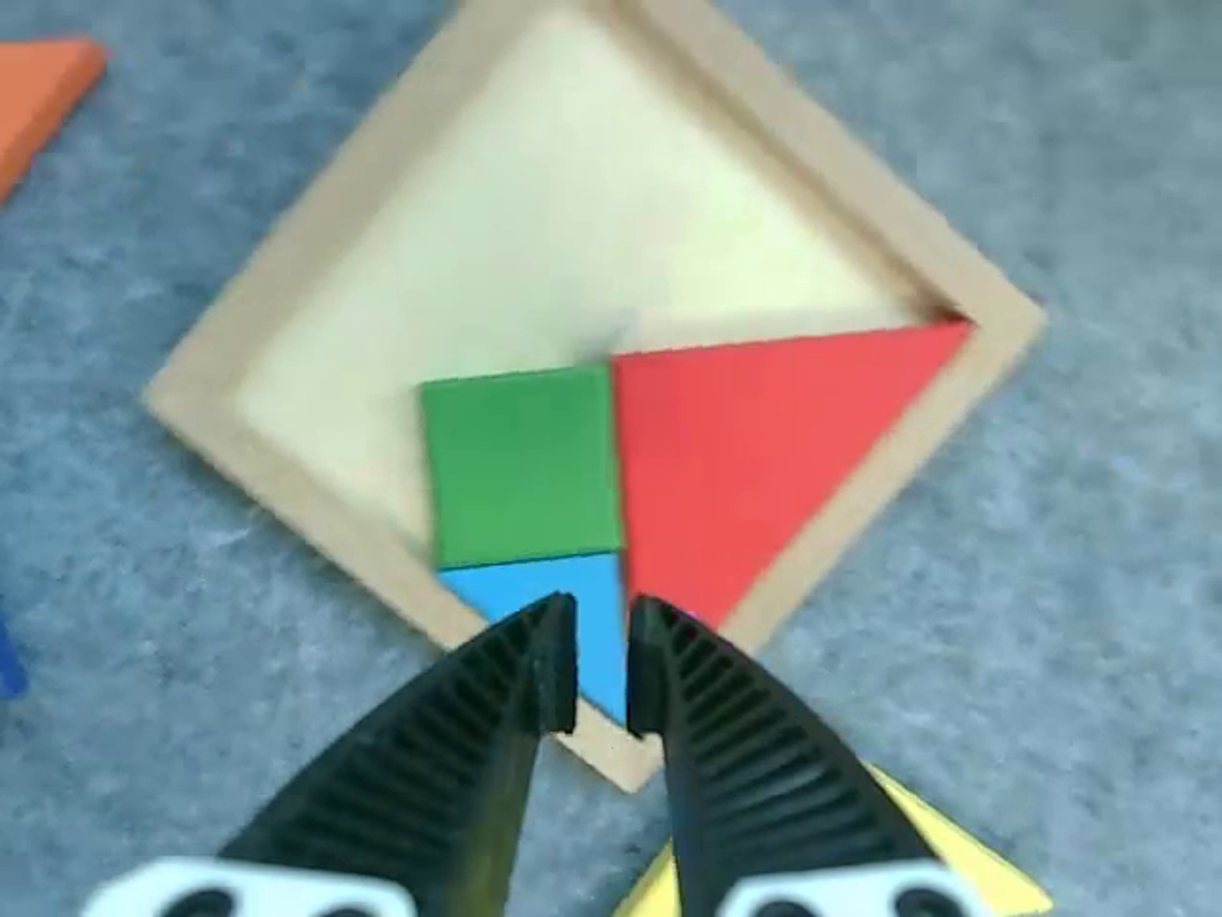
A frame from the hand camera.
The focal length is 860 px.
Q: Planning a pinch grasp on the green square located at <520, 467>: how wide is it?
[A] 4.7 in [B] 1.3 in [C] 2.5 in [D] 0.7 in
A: B
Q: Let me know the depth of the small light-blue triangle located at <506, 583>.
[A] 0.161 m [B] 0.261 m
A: A
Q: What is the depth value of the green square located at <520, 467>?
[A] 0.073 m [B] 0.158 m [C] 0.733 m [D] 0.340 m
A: B
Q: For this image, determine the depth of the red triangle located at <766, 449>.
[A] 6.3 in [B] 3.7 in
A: A
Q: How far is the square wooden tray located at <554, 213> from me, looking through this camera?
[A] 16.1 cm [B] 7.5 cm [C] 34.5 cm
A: A
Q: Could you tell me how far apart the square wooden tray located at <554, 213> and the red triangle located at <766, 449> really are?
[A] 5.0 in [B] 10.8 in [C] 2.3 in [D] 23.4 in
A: C
